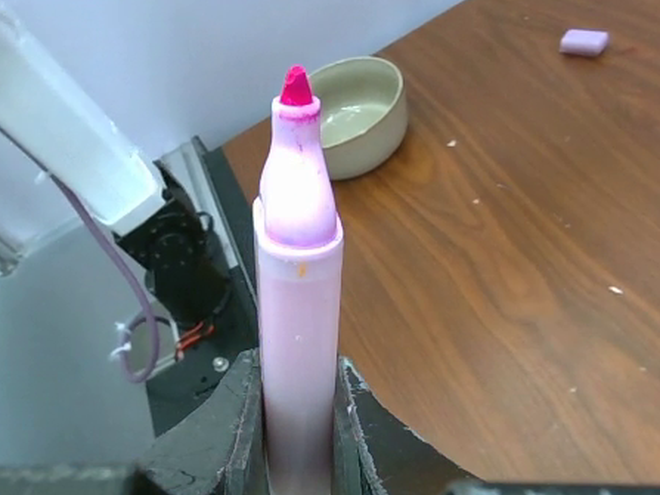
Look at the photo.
Relative to the camera, pixel (499, 189) sits at a depth of 543 millimeters.
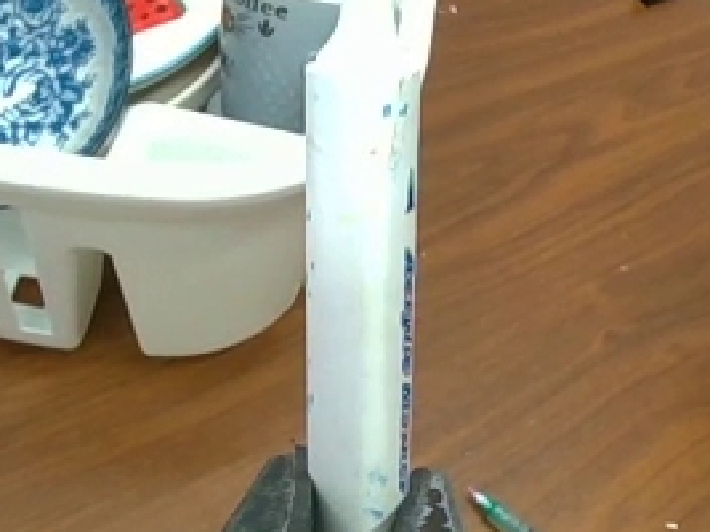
Relative to the camera, pixel (554, 517) sits at a depth of 447 millimeters.
